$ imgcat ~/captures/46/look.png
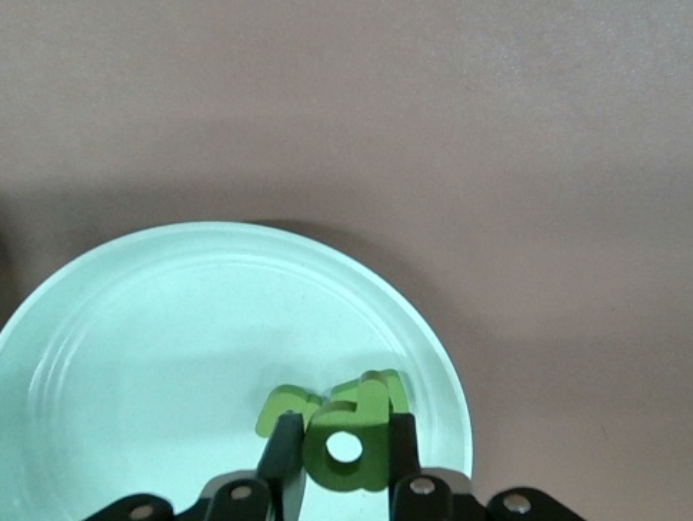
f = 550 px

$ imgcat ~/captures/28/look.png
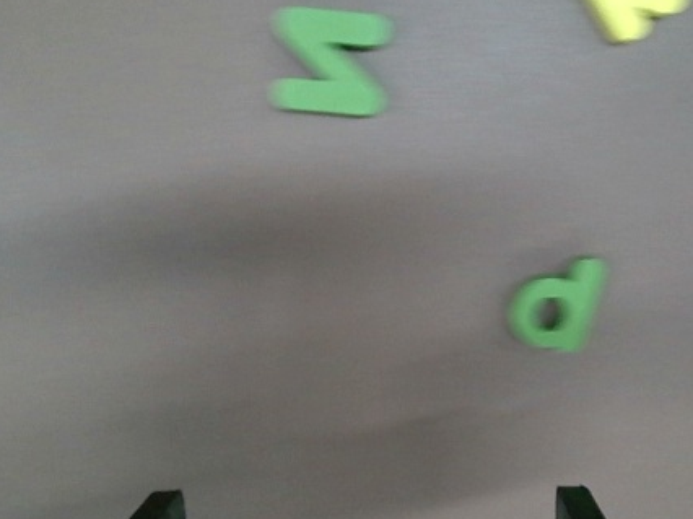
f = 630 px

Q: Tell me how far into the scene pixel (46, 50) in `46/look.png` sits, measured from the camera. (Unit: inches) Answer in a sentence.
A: Relative to the camera, pixel (46, 50) in `46/look.png` sits at a depth of 8.6 inches.
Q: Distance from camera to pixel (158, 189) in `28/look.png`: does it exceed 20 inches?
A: no
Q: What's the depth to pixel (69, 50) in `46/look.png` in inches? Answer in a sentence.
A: The depth of pixel (69, 50) in `46/look.png` is 8.6 inches.
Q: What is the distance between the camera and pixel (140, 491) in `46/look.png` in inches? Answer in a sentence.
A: Judging by eye, pixel (140, 491) in `46/look.png` is 10.1 inches from the camera.
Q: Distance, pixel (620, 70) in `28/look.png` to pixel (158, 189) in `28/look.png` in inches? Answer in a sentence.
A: Taking depth into account, pixel (620, 70) in `28/look.png` and pixel (158, 189) in `28/look.png` are 5.9 inches apart.
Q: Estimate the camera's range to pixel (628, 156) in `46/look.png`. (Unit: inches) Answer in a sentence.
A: Pixel (628, 156) in `46/look.png` lies at roughly 8.8 inches from the camera.
